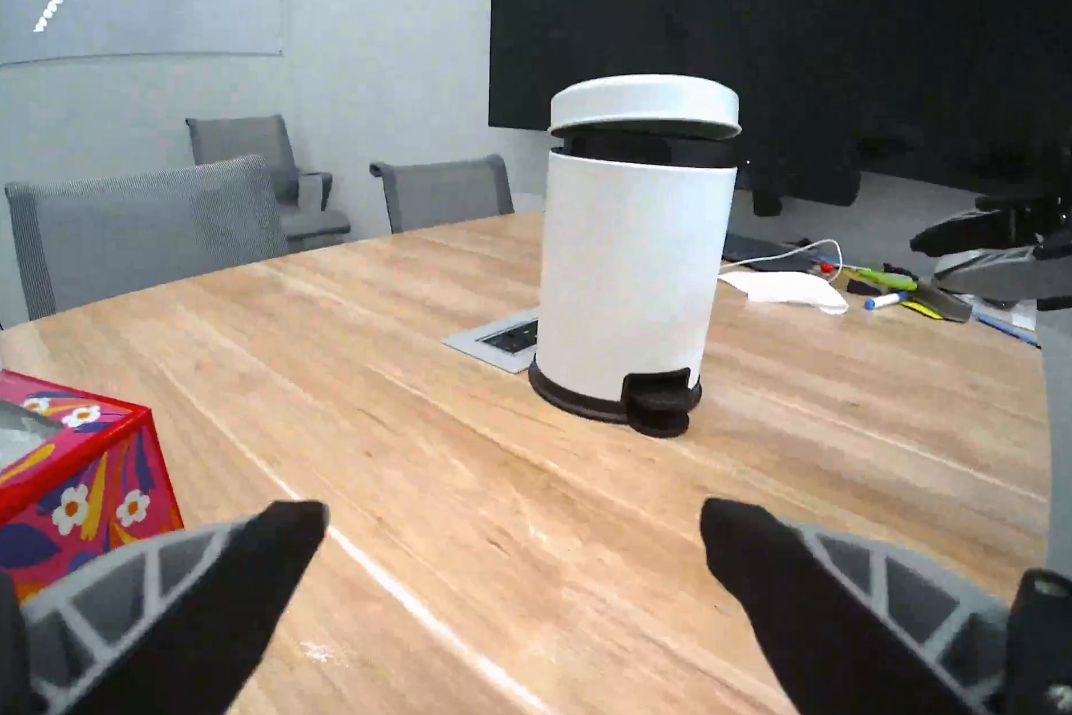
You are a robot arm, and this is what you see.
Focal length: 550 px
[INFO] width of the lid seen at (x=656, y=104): 4.2 cm
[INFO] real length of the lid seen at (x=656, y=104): 15.2 cm
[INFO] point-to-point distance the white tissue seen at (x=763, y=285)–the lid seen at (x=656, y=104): 59.6 cm
